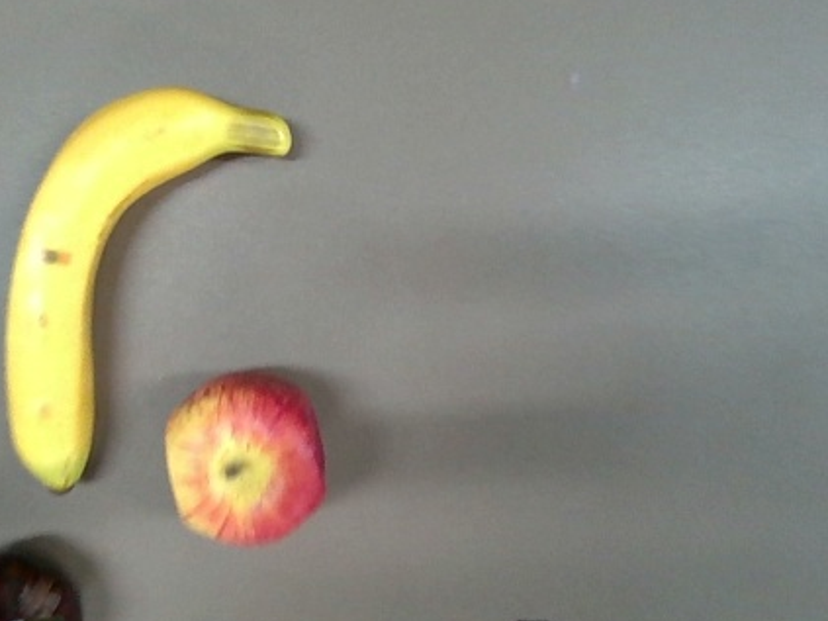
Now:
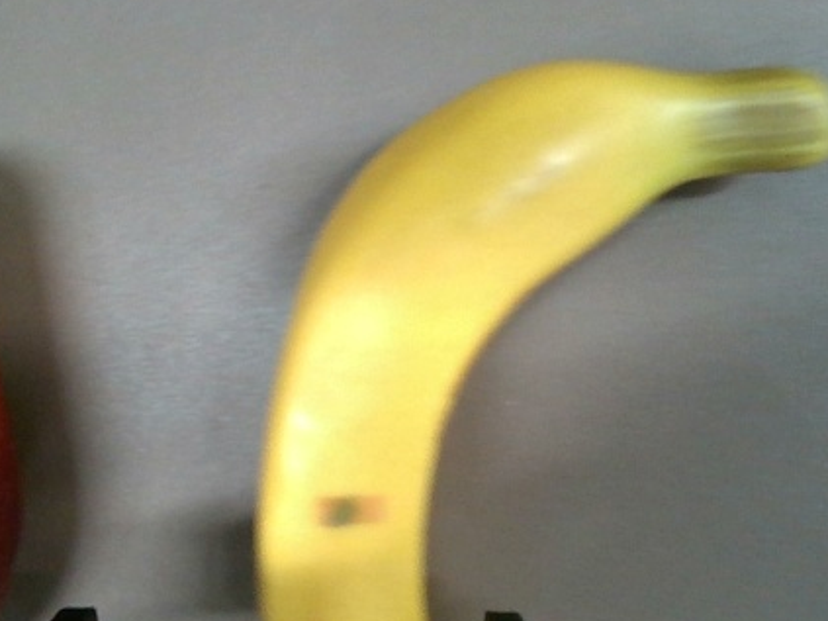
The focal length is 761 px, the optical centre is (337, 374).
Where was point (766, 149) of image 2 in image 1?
[260, 144]
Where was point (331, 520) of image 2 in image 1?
[47, 259]
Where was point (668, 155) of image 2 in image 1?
[217, 137]
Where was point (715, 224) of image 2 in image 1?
[258, 177]
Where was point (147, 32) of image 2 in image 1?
[7, 22]
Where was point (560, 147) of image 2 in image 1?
[170, 123]
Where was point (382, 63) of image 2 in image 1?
[120, 68]
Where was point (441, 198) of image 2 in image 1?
[117, 132]
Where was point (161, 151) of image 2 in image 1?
[3, 83]
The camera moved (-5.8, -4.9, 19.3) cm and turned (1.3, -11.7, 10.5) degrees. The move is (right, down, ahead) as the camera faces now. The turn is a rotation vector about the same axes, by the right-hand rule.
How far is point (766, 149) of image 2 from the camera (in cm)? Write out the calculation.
Match in image 1: (260, 144)
Lens distortion: small
Corrected for the turn = (260, 144) rotated by (-1.3, 11.7, -10.5) degrees = (376, 167)
Disparity in x = 376 - 766 = -390 px
Pixels from centre = 376 - 337 = 39 px
Depth = (focal length * move right - pixels from centre * move ahead) / disparity = (761 * (-5.8) - 39 * 19.3) / (-390) = (-4413.8 - 752.7) / (-390) = -5166.5 / (-390) = 13.2 cm
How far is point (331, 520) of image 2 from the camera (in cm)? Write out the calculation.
Match in image 1: (47, 259)
Lens distortion: small
Corrected for the turn = (47, 259) rotated by (-1.3, 11.7, -10.5) degrees = (201, 320)
Disparity in y = 320 - 520 = -200 px
Pixels from centre = 320 - 374 = -54 px
Depth = (focal length * move down - pixels from centre * move ahead) / disparity = (761 * (-4.9) - (-54) * 19.3) / (-200) = (-3728.9 - (-1042.2)) / (-200) = -2686.7 / (-200) = 13.4 cm
